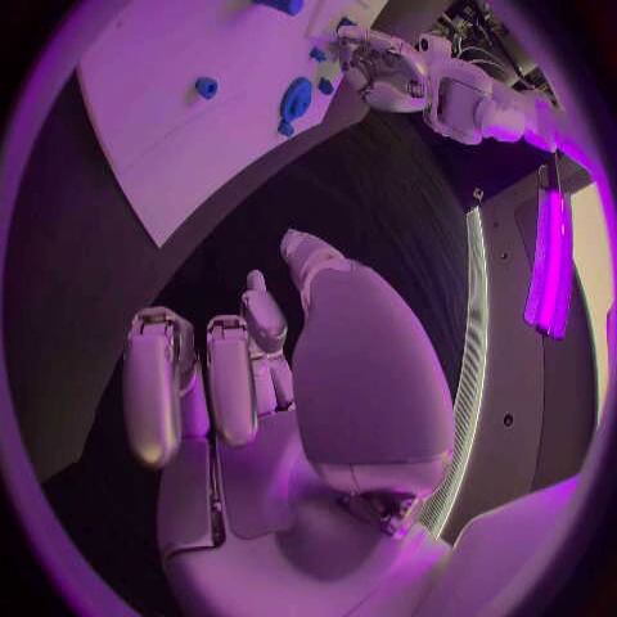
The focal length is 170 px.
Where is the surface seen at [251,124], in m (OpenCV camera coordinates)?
(-0.066, -0.187, 0.165)

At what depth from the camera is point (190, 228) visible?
0.219m

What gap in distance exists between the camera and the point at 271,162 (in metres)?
0.306

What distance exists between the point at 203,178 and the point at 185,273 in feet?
0.465

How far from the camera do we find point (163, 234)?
162 mm

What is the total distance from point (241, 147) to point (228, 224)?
13.6 cm

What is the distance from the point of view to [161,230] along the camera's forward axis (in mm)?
154

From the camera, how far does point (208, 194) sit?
19.8cm

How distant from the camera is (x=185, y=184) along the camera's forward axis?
0.481 ft

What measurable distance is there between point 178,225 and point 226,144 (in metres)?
0.101

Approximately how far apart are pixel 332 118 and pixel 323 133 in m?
0.046

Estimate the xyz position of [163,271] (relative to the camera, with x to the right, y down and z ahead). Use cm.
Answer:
(-21.4, -4.6, 21.2)

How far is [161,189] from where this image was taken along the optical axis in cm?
12.0

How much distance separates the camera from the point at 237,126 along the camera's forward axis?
0.150 metres

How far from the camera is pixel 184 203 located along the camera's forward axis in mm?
165

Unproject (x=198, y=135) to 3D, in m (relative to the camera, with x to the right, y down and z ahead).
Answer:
(-0.101, -0.133, 0.116)
